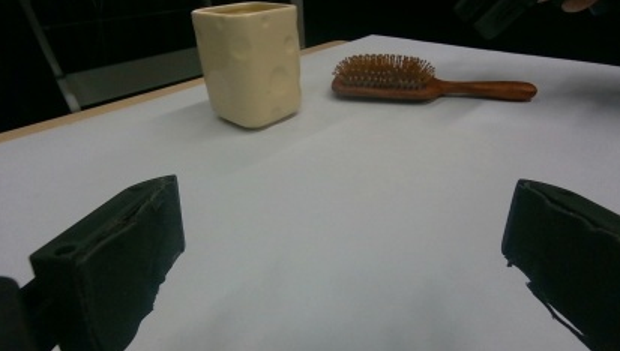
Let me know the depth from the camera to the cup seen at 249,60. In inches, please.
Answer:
Roughly 11.7 inches.
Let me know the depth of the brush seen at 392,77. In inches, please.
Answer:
Roughly 14.7 inches.
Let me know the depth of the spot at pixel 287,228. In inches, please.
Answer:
Roughly 8.6 inches.
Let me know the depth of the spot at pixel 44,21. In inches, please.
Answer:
Roughly 52.0 inches.
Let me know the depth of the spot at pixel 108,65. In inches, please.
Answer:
Roughly 60.7 inches.
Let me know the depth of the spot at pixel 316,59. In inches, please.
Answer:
Roughly 22.5 inches.
